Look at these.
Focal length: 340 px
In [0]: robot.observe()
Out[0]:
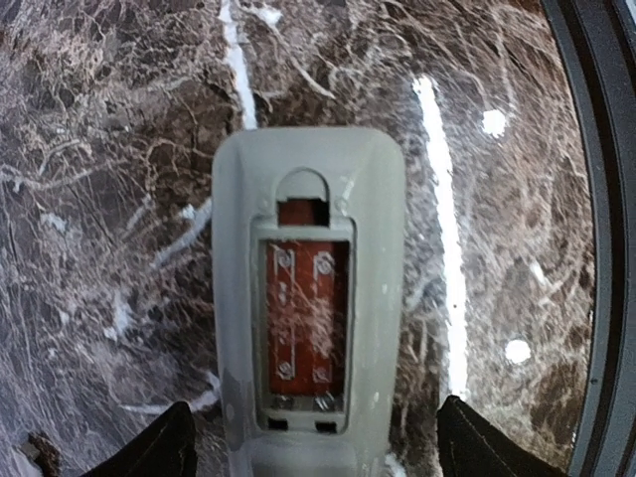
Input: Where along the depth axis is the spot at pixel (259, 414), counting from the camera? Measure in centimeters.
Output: around 8.1 cm
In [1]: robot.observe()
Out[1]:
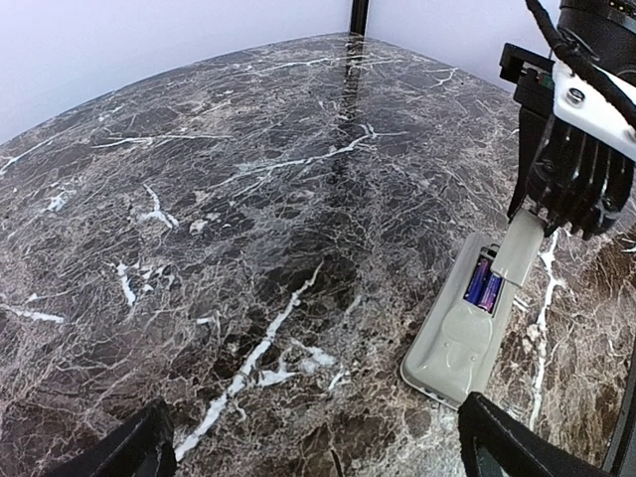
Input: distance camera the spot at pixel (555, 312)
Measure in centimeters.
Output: around 20.8 cm
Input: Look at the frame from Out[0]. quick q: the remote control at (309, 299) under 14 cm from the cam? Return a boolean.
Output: true
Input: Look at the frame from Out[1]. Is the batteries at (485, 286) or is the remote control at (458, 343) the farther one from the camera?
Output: the batteries
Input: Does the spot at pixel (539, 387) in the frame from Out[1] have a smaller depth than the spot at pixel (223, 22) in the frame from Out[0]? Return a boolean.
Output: false
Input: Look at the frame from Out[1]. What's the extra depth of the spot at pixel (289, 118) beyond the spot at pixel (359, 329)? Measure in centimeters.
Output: around 17.4 cm
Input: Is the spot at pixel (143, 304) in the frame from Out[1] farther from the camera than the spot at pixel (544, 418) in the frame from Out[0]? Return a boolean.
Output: true
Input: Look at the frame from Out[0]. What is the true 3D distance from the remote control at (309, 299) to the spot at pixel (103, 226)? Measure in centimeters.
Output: around 7.6 cm
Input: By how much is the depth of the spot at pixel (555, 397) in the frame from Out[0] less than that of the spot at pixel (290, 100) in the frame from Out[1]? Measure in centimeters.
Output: 31.2 cm
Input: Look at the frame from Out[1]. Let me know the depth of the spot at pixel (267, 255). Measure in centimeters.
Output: around 23.5 cm
